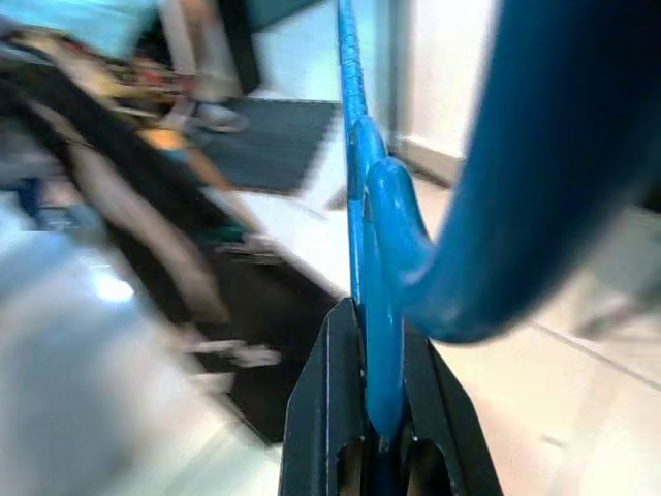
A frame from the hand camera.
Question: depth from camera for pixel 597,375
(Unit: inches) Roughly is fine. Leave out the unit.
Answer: 33

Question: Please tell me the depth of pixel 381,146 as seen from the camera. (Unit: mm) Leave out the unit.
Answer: 90

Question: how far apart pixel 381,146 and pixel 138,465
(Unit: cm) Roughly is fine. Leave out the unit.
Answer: 96

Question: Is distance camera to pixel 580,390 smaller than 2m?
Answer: yes

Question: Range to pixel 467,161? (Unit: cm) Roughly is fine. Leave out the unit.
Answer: 4

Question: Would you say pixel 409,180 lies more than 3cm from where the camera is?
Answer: yes

